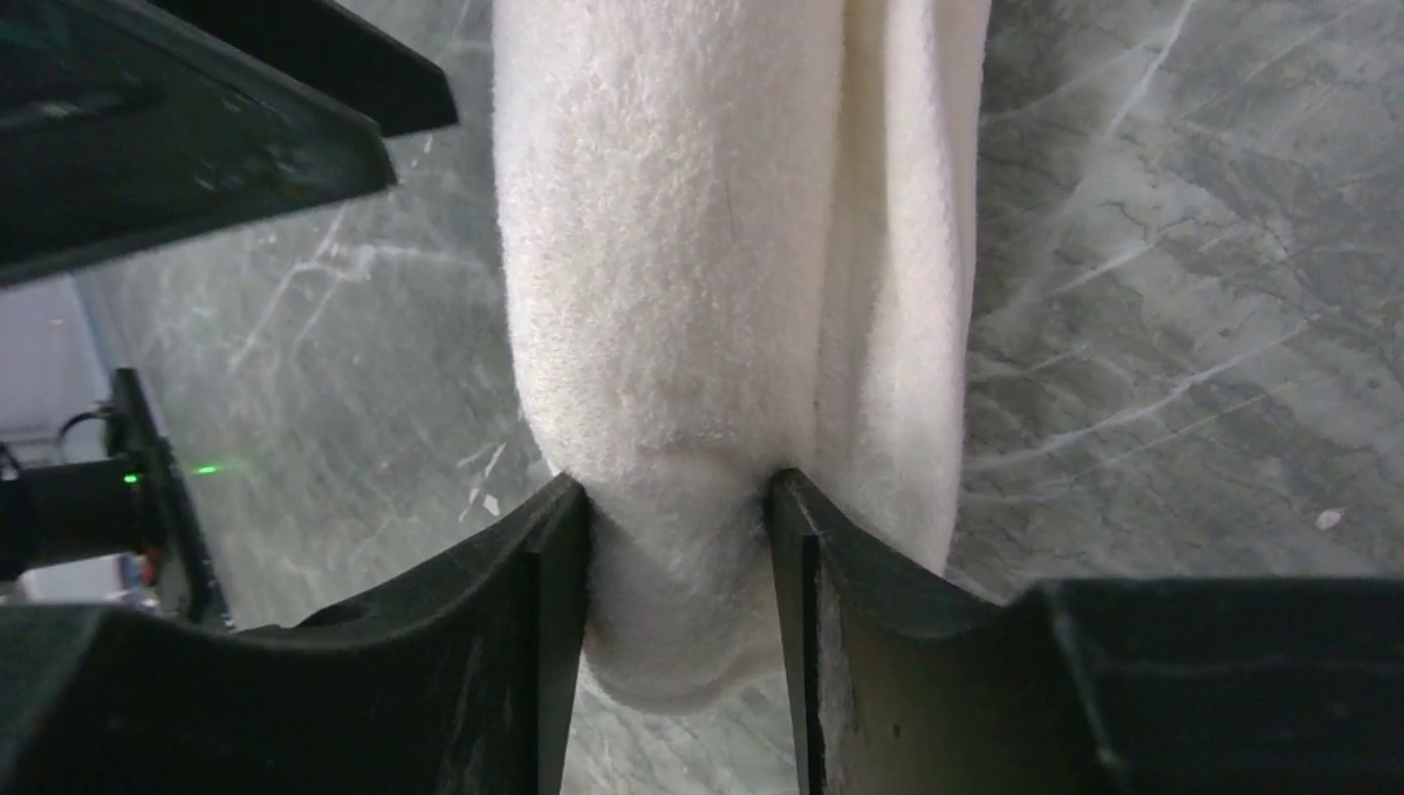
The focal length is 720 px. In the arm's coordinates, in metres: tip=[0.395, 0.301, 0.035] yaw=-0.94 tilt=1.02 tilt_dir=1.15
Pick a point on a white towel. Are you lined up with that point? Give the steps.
White towel: pixel (734, 139)
Spot straight below the gripper: (763, 469)
Offset right in the picture: about 0.027 m (as if seen from straight overhead; perspective puts the point's pixel left of the landing spot)
Offset up in the picture: about 0.061 m
Picture right, in the arm's axes = (cos(yaw), sin(yaw)) = (cos(-0.94), sin(-0.94)) = (0.590, -0.808)
Picture up, in the arm's axes = (-sin(yaw), cos(yaw)) = (0.808, 0.590)
Move = offset right * picture right + offset up * picture up = 0.027 * (0.590, -0.808) + 0.061 * (0.808, 0.590) = (0.065, 0.014) m
New position = tip + move = (0.395, 0.301) + (0.065, 0.014) = (0.460, 0.315) m
Length of the move = sqrt(0.065^2 + 0.014^2) = 0.066 m
Lined up (within 0.02 m)? 0.066 >= 0.02, so no
